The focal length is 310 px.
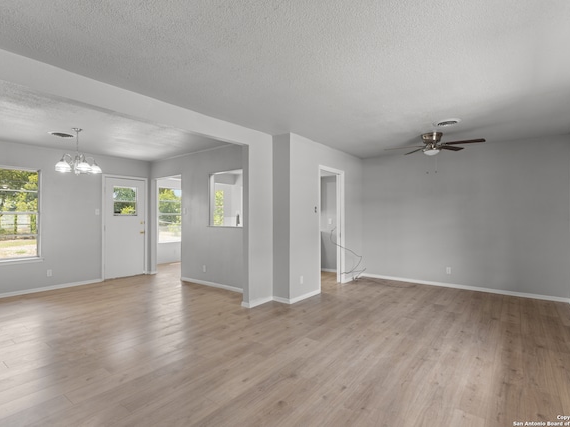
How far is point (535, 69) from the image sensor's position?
2673mm

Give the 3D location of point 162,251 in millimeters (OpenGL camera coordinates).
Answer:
(-3505, -1090, -8895)

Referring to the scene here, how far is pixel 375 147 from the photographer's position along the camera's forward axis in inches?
226

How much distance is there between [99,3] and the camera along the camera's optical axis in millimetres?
1790

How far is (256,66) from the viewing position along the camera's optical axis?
2.57 metres

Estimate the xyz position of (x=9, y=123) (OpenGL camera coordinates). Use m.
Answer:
(-3.70, 1.21, -4.12)

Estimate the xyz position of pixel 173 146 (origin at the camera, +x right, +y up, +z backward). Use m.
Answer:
(-2.01, 1.21, -5.61)

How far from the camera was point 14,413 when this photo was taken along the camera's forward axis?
2071mm

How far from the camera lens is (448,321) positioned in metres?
3.97

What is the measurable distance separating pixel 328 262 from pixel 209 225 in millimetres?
3133

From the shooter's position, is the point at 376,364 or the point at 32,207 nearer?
the point at 376,364

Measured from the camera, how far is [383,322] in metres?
3.92

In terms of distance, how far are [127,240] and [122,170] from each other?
154 centimetres

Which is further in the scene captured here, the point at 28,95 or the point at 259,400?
the point at 28,95

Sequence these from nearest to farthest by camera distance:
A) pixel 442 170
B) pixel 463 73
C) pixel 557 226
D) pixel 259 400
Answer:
pixel 259 400 < pixel 463 73 < pixel 557 226 < pixel 442 170

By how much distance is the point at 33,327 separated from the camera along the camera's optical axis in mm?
3703

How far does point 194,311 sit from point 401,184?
4.55 m

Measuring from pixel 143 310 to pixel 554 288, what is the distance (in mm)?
6209

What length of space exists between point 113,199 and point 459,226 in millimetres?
6899

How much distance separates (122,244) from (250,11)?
621 centimetres

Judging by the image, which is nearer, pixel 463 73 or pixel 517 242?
pixel 463 73

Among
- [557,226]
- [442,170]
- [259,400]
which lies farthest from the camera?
[442,170]

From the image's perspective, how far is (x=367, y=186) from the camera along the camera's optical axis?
677cm
